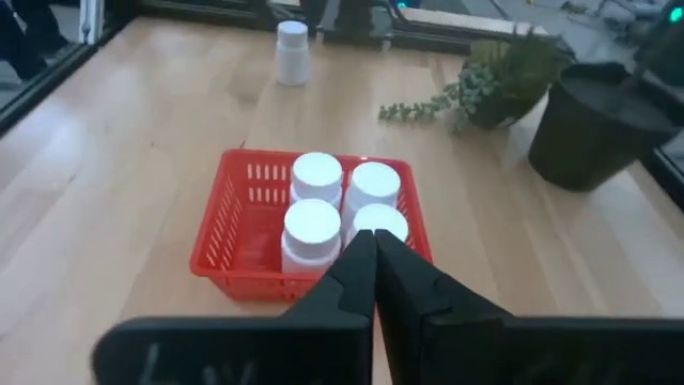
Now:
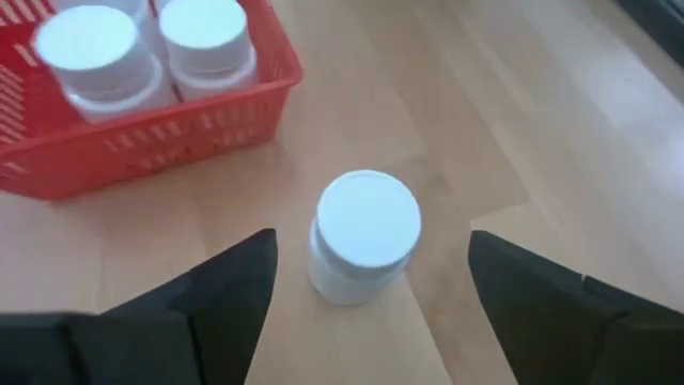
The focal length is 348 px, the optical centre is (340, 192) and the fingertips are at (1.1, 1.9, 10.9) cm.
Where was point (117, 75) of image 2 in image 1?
[321, 247]
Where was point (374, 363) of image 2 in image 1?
out of view
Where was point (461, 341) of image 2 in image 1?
out of view
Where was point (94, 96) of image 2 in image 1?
[300, 254]
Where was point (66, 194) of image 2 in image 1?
[246, 298]
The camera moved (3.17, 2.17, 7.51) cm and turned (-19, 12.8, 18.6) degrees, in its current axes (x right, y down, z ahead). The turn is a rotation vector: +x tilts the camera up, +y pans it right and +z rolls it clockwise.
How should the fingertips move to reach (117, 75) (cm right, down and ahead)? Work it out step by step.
Same point in image 1: (321, 247)
Lens distortion: small
Without the rotation = (321, 247) rotated by (19, -12.8, -18.6) degrees = (242, 148)
Disparity in x = 242 − 117 = 125 px
Pixels from centre = 242 − 340 = -98 px
Depth = (focal length × move right − pixels from centre × move ahead) ÷ disparity = (348 × 3.17 − (-98) × 7.51) ÷ 125 = (1103.16 − (-735.98)) ÷ 125 = 1839.14 ÷ 125 = 14.7 cm
Right of the camera ≈ -9.6 cm
Down from the camera ≈ -5.0 cm
From the fingertips = (right, down, depth) − fingertips = (-9.6, -5.0, 14.7) − (1.1, 1.9, 10.9) = (-10.7, -6.9, 3.8) cm
Would closing now pinch that exact spot? no
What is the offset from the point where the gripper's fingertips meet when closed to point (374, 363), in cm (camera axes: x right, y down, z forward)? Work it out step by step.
Same point in image 1: out of view, so can't triangulate
Estimated depth ≈ 16.5 cm
Right of the camera = (x − centre x) × depth ÷ focal length = (374 − 340) × 16.5 ÷ 348 = 1.6 cm
Down from the camera = (y − centre y) × depth ÷ focal length = (363 − 192) × 16.5 ÷ 348 = 8.1 cm
From the fingertips = (right, down, depth) − fingertips = (1.6, 8.1, 16.5) − (1.1, 1.9, 10.9) = (0.5, 6.2, 5.6) cm
Would closing now pinch that exact spot? no
